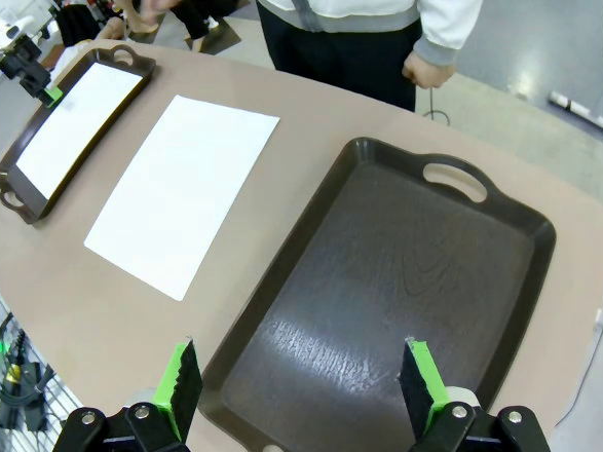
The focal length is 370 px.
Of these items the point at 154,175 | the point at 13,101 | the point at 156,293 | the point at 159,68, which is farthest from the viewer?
the point at 13,101

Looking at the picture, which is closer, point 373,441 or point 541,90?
point 373,441

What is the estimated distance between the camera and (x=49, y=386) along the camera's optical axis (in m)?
0.571

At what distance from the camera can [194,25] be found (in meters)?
1.932

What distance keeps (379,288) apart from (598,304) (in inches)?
11.53

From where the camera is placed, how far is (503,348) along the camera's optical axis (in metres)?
0.344

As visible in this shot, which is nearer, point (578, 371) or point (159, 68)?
point (578, 371)

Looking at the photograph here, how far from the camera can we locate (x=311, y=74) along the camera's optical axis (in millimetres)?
788

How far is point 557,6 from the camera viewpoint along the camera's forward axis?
70.52 inches

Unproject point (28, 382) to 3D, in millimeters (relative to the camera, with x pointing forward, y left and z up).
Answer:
(574, 578, -323)

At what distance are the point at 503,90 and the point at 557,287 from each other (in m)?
1.596

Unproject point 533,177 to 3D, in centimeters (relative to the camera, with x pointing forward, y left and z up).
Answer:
(42.6, -31.1, 6.9)

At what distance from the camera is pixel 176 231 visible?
492 millimetres

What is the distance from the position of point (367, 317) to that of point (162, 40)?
252.9cm

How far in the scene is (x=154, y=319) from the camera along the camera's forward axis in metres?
0.447

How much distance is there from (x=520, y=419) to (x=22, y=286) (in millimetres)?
712

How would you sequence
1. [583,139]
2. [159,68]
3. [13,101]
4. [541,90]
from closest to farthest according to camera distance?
1. [159,68]
2. [583,139]
3. [541,90]
4. [13,101]

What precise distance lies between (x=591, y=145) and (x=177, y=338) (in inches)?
75.61

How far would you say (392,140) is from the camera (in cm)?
48.5

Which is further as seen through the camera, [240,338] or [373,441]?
[240,338]

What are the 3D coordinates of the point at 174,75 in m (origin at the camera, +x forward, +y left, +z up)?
(0.631, 0.239, 0.286)

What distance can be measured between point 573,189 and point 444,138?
0.200 meters

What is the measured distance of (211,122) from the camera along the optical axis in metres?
0.559
